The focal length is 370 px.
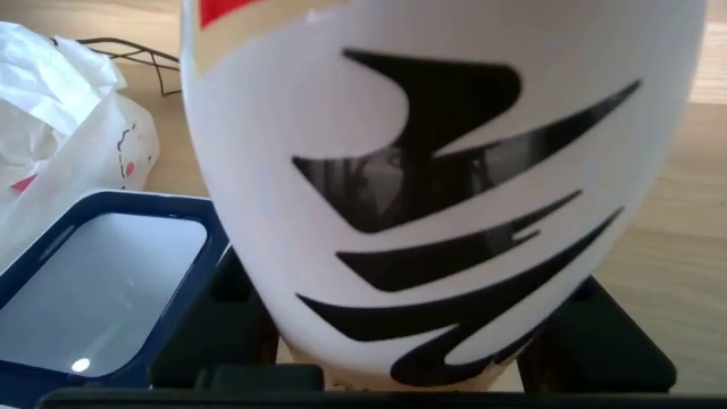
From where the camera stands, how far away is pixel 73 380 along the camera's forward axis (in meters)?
0.13

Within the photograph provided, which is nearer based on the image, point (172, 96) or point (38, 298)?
point (38, 298)

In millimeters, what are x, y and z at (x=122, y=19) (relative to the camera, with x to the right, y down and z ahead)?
(-327, -253, 500)

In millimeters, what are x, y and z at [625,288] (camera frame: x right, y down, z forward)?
(182, 57, 255)

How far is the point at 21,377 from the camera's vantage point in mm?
134

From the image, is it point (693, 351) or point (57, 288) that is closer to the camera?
point (57, 288)

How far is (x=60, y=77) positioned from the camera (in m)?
0.30

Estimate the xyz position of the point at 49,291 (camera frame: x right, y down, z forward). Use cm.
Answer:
(-13.7, 3.8, 16.2)

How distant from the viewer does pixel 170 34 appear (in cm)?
48.9

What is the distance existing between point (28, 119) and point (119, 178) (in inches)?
4.31

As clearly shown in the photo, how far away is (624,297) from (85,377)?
11.80 inches

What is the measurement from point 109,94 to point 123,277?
184mm

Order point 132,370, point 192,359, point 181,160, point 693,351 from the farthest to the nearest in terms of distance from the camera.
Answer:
1. point 181,160
2. point 693,351
3. point 132,370
4. point 192,359

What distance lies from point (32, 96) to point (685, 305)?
521 millimetres

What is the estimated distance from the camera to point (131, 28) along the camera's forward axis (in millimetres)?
504

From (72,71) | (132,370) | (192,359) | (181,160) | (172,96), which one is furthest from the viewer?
(172,96)

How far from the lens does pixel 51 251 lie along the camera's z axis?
0.18 metres

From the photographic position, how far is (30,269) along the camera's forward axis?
0.554 feet

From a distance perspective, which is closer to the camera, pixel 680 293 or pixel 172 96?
pixel 680 293

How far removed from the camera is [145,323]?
151 millimetres

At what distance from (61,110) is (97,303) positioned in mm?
241

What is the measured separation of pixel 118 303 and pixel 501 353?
6.18 inches

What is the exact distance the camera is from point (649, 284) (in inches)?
10.15
